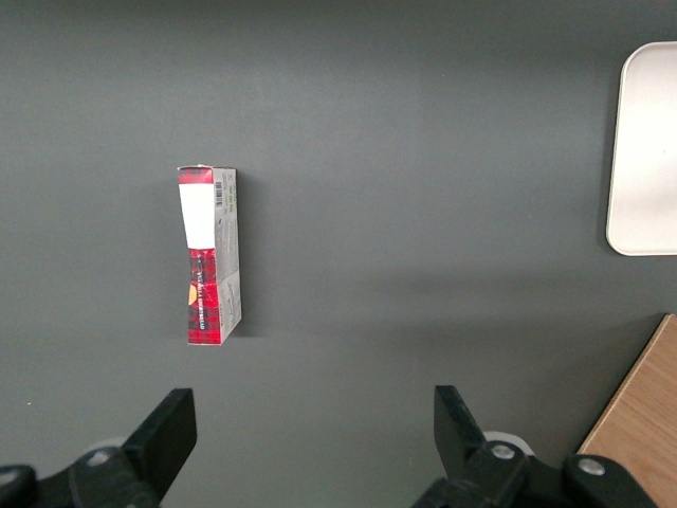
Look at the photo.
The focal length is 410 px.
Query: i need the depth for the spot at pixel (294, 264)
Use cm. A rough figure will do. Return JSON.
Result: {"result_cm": 55}
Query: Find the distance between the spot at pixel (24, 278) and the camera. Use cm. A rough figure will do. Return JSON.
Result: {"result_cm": 55}
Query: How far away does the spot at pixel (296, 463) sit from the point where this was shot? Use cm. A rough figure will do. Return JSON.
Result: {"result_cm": 61}
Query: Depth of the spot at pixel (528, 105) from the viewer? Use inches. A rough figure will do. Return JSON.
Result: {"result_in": 20}
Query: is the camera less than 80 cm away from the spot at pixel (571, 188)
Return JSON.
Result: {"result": true}
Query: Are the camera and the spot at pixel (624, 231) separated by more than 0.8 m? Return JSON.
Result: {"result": false}
